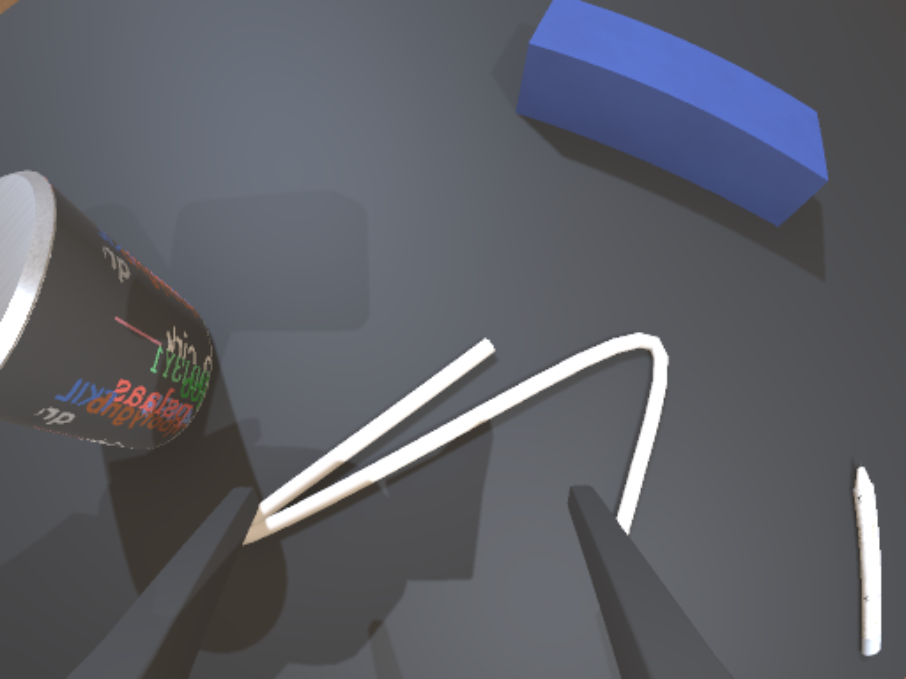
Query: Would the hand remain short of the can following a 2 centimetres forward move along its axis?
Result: No.
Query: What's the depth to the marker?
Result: Depth: 14.9 centimetres.
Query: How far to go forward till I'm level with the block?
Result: 11.7 centimetres ahead.
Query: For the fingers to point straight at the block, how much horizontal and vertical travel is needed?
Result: Slide 11.8 centimetres to the right and 11.7 centimetres up.
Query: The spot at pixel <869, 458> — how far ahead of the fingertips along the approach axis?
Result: 4.9 centimetres.
